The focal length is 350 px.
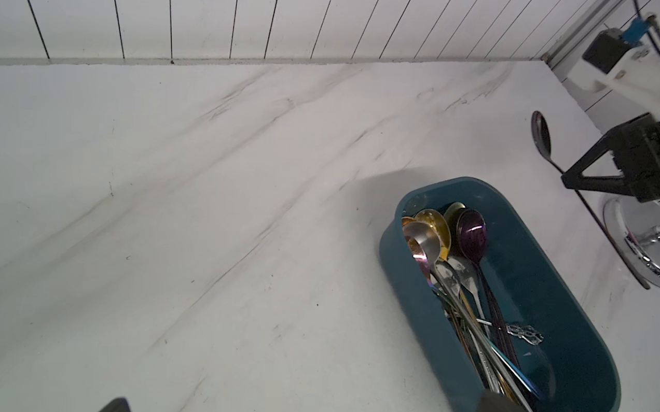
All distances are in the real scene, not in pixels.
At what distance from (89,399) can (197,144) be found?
241 millimetres

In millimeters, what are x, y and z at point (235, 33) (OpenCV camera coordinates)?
(-119, -202, 432)

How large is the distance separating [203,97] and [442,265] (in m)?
0.33

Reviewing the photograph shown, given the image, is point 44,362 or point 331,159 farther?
point 331,159

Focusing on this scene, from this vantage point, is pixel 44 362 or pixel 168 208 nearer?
pixel 44 362

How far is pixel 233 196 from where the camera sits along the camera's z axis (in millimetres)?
362

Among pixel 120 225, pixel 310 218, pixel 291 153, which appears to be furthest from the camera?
pixel 291 153

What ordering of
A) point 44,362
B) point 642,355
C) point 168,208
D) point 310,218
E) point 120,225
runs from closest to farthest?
point 44,362
point 120,225
point 168,208
point 310,218
point 642,355

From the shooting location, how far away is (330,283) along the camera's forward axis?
35.7 cm

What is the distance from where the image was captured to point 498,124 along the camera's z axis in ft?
2.01

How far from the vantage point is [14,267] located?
25.8cm

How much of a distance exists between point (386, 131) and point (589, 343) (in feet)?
1.03

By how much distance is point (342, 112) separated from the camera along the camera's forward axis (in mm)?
486

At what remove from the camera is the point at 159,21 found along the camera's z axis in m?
0.38

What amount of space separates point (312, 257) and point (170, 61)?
0.941 ft

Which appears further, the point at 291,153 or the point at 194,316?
the point at 291,153

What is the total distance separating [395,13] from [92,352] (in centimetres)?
54.2

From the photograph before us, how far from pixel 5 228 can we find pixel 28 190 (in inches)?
1.45

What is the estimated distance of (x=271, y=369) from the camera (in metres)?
0.30

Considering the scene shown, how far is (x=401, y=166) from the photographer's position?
478 millimetres

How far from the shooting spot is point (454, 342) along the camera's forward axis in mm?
307

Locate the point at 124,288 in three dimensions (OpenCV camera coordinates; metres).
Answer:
(-0.175, 0.066, 0.282)

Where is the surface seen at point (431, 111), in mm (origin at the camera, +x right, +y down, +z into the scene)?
(155, -137, 563)
